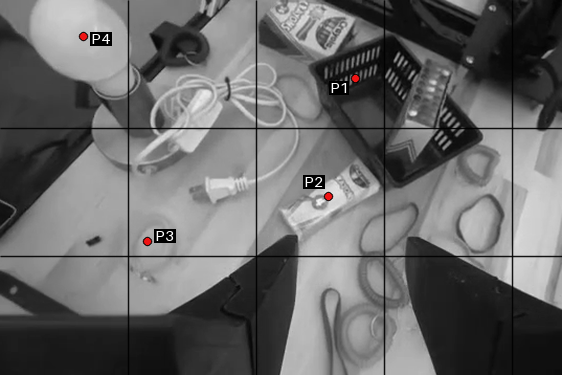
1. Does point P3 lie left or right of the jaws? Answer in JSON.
{"answer": "left"}
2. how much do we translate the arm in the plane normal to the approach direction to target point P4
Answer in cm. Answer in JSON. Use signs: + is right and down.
{"right_cm": -17, "down_cm": -7}
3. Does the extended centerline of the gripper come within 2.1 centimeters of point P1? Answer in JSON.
{"answer": false}
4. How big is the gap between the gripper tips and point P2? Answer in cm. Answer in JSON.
{"answer_cm": 21}
